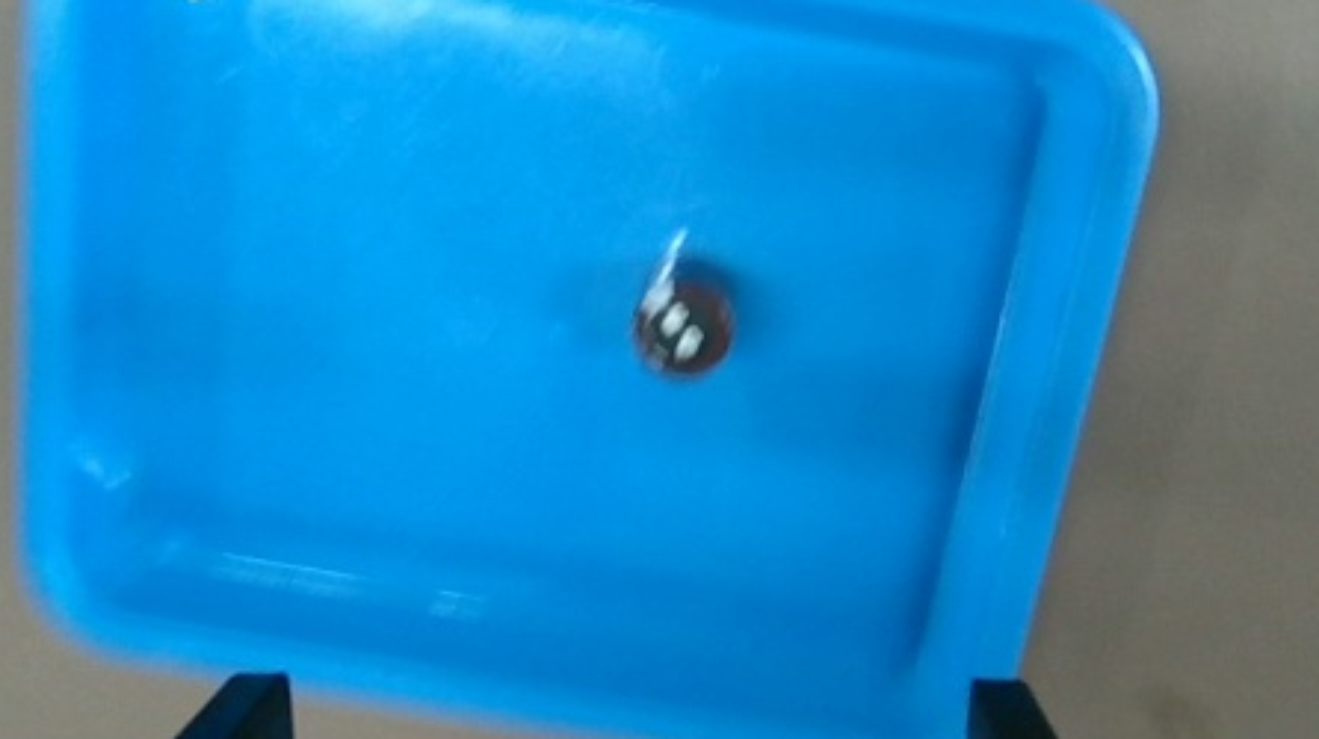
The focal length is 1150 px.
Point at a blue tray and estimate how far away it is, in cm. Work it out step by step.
Position in the image: (380, 143)
Edges: (27, 227), (1079, 409)
Size in the image = √((1079 - 27)² + (409 - 227)²) = 1068 px
Real size ≈ 33.4 cm
Distance = focal length × real size / size in the image = 1150 × 33.4 / 1068 = 36.0 cm
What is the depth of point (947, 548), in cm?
39.6
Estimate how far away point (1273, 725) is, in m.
0.41
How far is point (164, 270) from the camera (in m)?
0.38
